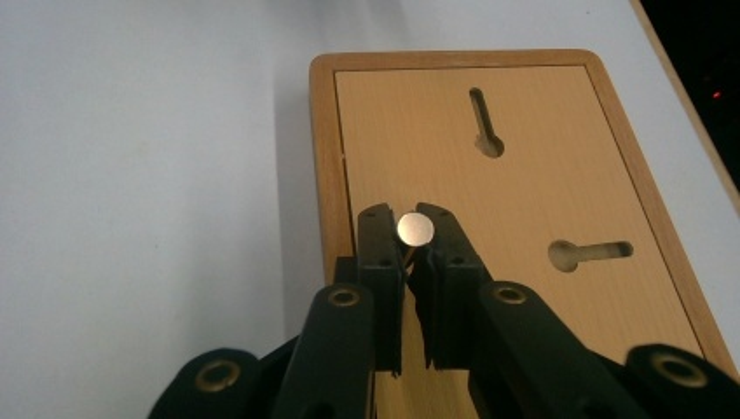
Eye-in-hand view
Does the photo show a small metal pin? yes
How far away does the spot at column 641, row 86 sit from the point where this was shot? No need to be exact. 32 cm
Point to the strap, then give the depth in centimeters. not in this picture
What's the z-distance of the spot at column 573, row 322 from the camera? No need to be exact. 10 cm
